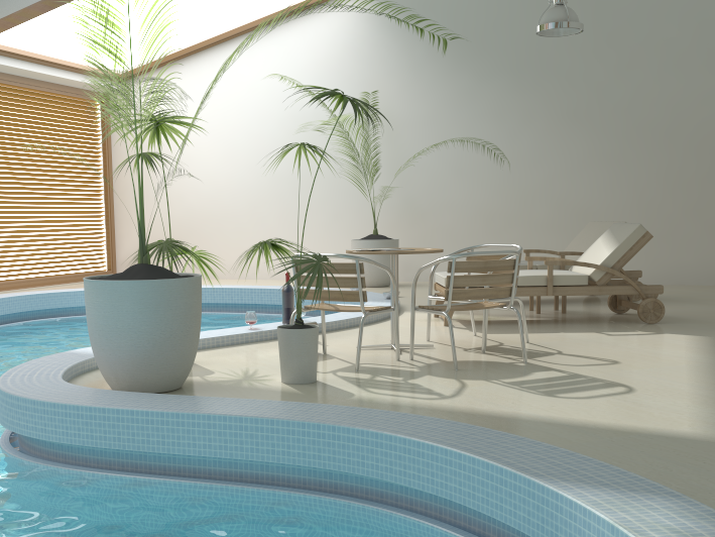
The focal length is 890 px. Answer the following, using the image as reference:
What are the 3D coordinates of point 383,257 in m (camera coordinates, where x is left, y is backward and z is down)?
(-0.35, -12.05, -0.14)

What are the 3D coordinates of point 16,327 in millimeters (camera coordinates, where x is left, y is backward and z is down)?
(3954, -10200, 682)

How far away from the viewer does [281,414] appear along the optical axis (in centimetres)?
401

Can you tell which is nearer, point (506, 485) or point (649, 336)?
point (506, 485)

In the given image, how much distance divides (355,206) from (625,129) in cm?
390

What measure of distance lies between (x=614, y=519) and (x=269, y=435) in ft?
5.80

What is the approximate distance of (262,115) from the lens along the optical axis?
13767 mm

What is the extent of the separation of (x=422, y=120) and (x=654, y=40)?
3211 millimetres

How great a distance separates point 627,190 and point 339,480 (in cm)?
914

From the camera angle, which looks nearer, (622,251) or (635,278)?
(622,251)

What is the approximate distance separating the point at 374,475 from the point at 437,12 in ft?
33.3

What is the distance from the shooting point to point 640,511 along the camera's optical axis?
267 cm

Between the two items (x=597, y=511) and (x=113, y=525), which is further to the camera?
(x=113, y=525)

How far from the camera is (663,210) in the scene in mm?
11952

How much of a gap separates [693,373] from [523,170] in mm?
7402

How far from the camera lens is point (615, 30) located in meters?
12.0

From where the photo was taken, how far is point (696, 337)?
6.95 meters

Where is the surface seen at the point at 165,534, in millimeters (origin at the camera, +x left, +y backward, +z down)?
(747, -3415, 1036)

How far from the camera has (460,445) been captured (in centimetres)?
344

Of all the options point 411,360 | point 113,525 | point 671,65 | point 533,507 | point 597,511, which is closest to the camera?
point 597,511

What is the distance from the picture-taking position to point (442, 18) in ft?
41.9

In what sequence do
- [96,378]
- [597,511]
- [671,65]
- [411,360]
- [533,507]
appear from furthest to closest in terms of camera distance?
[671,65], [411,360], [96,378], [533,507], [597,511]

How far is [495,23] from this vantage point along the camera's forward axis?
12.5 m
